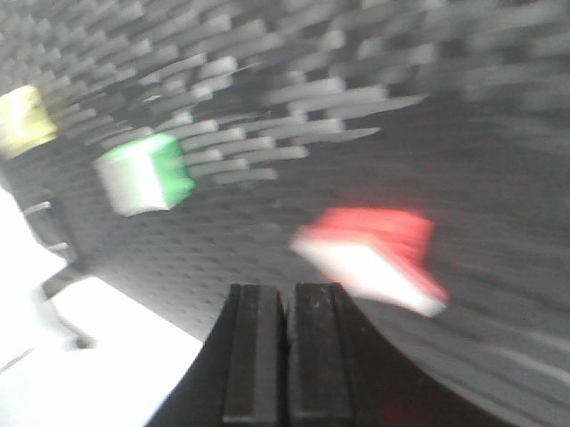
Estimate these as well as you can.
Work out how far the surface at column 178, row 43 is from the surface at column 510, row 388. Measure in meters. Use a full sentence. The straight-line distance between the surface at column 178, row 43 and the surface at column 510, row 388 is 0.204 m.
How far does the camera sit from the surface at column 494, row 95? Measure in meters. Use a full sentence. The estimated depth of the surface at column 494, row 95 from the camera is 0.134 m.
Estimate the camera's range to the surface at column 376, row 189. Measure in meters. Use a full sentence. The picture puts the surface at column 376, row 189 at a depth of 0.173 m.
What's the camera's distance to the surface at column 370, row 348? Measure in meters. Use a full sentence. Along the camera's viewing axis, the surface at column 370, row 348 is 0.083 m out.
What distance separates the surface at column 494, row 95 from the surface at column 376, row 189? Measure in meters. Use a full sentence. In the real scene, the surface at column 494, row 95 and the surface at column 376, row 189 are separated by 0.055 m, point to point.
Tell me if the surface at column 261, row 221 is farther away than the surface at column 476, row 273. Yes.
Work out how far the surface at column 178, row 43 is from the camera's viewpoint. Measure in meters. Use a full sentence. The camera sees the surface at column 178, row 43 at a depth of 0.197 m.
